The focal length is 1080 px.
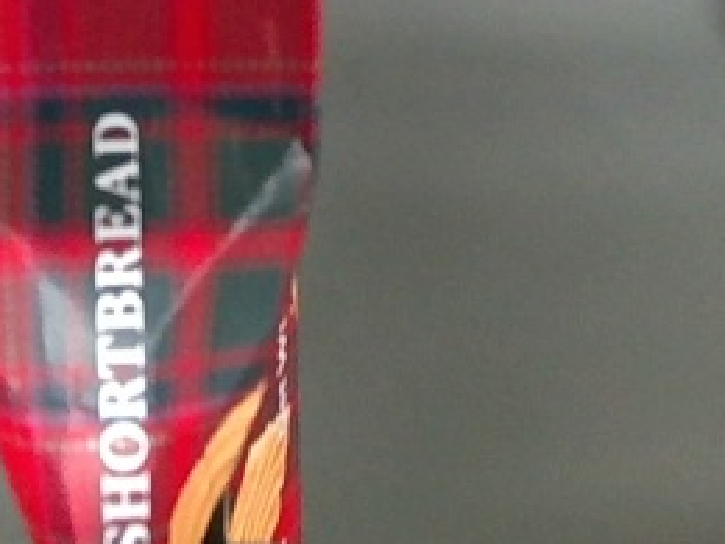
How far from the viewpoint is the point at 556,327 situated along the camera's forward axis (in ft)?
1.481

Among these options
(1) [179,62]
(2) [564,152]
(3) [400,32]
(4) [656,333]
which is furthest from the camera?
(4) [656,333]

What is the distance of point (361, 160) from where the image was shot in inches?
15.93

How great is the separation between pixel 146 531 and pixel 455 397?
1.162 feet

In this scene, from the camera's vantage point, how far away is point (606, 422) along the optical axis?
0.475 metres

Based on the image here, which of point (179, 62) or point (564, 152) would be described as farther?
point (564, 152)

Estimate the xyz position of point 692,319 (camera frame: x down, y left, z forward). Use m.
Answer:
(0.017, -0.132, 0.463)

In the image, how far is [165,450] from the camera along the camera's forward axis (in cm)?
10.5

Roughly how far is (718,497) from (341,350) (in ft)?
0.607

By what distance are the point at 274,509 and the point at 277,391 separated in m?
0.024

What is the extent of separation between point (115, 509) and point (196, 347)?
0.056 feet

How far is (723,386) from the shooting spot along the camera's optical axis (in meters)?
0.479

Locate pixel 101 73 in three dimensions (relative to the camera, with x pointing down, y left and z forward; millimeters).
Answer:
(-18, 24, 97)

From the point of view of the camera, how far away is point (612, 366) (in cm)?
46.4

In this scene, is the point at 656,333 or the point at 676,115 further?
the point at 656,333

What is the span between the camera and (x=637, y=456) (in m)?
0.485

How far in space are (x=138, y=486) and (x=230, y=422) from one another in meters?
0.011

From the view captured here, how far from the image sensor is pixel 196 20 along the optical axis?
9.8 cm

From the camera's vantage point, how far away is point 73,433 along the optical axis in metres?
0.102

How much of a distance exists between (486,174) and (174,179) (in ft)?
1.066

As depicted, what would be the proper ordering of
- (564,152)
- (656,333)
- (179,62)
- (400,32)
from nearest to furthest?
(179,62), (400,32), (564,152), (656,333)

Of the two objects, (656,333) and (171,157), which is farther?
(656,333)

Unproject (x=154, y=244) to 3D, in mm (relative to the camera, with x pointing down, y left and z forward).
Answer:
(-3, 20, 101)
